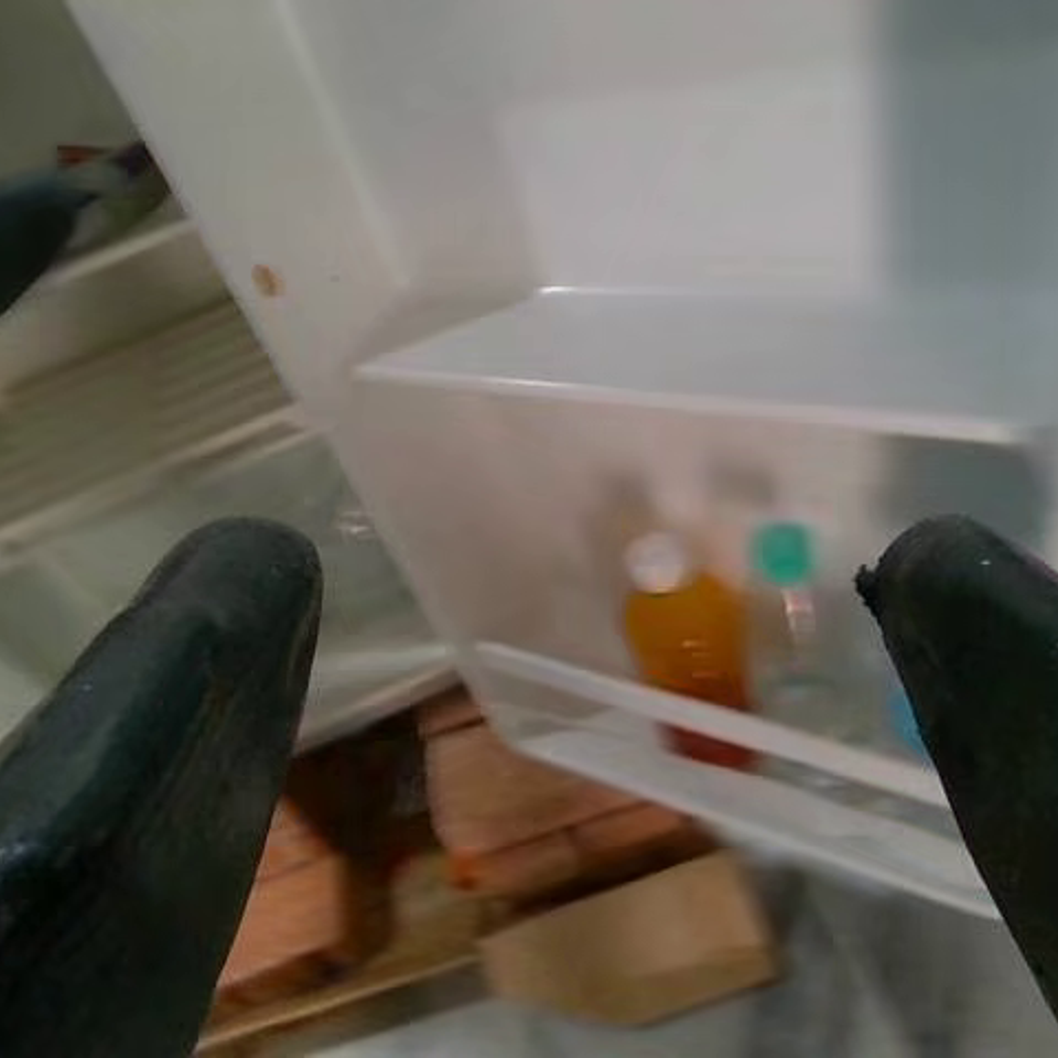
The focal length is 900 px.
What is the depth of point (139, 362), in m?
0.881
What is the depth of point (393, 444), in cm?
46.2
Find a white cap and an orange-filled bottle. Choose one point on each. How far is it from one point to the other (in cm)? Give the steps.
White cap: at (655, 560), depth ~ 48.3 cm
Orange-filled bottle: at (686, 629), depth ~ 48.8 cm
Gap across the image ~ 4.1 cm
Depth gap = 48.8 - 48.3 = 0.5 cm
Distance = sqrt(gap across the image**2 + depth gap**2) = sqrt(4.1**2 + 0.5**2) = 4.1 cm
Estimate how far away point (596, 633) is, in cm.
57.5
